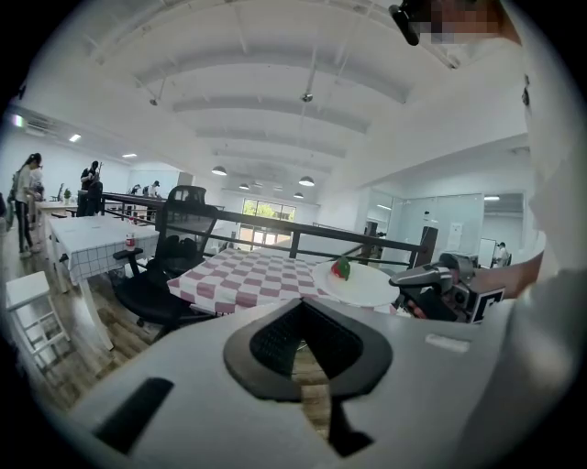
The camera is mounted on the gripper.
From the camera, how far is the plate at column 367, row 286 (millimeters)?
237 mm.

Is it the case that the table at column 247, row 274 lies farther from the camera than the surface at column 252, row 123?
No.

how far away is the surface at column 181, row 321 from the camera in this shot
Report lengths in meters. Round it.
0.85 m.

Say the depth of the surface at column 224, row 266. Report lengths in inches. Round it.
30 in.

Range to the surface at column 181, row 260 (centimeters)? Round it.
90 cm.

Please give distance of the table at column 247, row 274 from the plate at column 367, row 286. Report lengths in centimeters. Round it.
66 cm.

